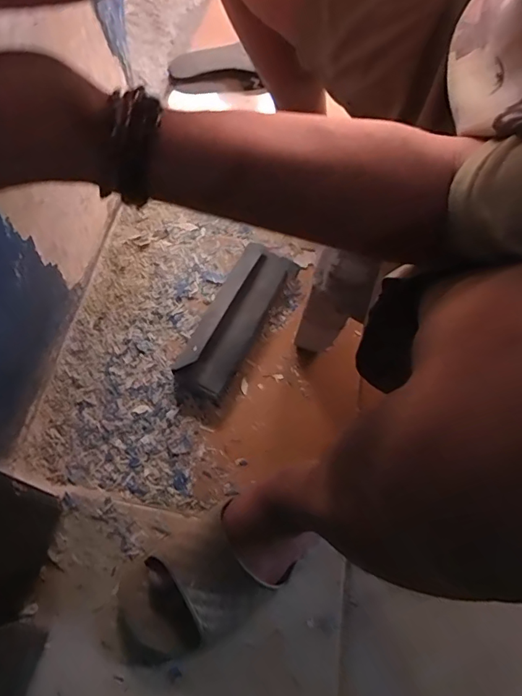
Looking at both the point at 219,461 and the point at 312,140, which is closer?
the point at 312,140

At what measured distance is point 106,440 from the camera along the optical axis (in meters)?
0.577

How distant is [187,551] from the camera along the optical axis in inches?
18.45

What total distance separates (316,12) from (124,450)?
0.500 metres

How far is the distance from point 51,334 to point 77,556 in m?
0.259

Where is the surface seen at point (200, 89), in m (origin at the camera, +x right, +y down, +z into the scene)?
(-0.114, -0.481, 0.853)

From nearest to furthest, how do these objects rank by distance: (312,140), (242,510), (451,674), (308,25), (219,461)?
(312,140) → (308,25) → (242,510) → (219,461) → (451,674)

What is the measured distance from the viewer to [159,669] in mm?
465

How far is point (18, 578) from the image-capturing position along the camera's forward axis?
1.551ft

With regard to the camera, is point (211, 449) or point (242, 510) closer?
point (242, 510)

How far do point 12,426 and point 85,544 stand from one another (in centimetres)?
16.0

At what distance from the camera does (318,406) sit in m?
0.609

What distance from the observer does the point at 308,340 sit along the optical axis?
62.6cm

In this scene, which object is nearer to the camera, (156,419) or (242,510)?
(242,510)

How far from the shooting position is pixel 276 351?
2.140ft

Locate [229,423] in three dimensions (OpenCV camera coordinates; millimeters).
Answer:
(-40, 95, 598)

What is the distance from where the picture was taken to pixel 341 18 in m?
0.399

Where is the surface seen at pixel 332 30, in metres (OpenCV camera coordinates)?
(0.062, -0.278, 0.407)

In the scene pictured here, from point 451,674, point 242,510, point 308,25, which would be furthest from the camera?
point 451,674

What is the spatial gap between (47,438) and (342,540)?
1.335ft

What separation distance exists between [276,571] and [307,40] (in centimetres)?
51.7

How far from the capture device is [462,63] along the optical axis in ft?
1.080
